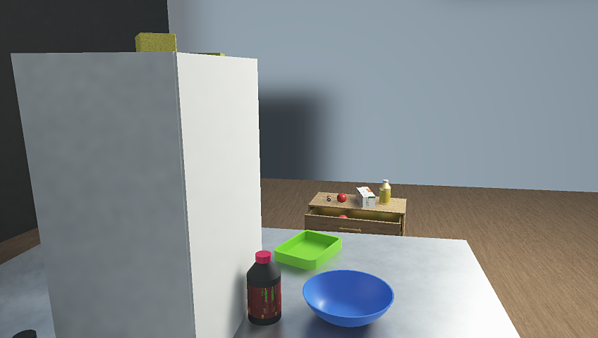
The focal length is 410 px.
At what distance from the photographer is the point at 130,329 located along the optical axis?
596 mm

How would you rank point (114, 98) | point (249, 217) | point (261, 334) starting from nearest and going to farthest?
point (114, 98) < point (261, 334) < point (249, 217)

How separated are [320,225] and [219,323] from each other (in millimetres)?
1698

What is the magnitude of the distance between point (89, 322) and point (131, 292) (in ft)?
0.31

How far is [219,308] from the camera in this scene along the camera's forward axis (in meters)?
0.67

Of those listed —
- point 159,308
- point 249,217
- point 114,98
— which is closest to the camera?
point 114,98

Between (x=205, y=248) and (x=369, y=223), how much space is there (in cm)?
175.3

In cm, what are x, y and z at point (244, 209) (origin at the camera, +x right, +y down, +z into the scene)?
(-10.2, 7.6, 77.5)

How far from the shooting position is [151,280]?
57.0 centimetres

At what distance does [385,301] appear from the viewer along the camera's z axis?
802mm

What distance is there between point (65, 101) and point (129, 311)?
0.30m

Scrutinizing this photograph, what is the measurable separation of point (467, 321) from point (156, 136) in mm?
656

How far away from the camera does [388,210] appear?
7.856 feet

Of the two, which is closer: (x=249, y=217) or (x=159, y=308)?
(x=159, y=308)

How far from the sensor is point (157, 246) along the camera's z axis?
55.5 cm

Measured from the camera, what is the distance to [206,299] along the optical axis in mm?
614

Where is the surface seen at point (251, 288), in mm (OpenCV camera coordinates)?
(-88, 221, 765)

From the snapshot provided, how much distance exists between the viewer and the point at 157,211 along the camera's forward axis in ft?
1.78

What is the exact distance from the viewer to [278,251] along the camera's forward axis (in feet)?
3.37

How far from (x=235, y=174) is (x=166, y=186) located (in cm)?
19.7

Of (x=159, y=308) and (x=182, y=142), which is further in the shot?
(x=159, y=308)

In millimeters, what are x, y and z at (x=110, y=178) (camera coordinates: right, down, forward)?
(-248, 13, 544)

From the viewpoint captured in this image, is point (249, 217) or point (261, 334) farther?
point (249, 217)
